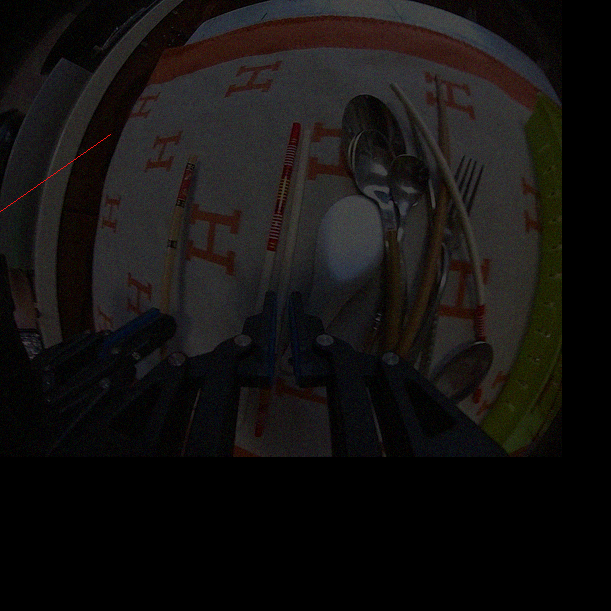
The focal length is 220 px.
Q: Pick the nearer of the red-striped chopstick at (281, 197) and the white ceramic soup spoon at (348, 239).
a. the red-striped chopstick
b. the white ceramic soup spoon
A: b
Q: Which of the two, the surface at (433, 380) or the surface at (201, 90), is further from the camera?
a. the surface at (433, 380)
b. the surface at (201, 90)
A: b
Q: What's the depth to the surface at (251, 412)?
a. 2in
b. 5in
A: b
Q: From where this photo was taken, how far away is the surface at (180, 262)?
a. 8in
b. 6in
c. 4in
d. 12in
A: b
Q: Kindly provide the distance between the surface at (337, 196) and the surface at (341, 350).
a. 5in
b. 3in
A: b
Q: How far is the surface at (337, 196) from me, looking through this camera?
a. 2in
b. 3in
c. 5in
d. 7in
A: c
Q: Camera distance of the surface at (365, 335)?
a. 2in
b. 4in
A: b
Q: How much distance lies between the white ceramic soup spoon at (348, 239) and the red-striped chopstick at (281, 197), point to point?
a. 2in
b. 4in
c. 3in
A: a
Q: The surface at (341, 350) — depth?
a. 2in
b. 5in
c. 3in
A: c
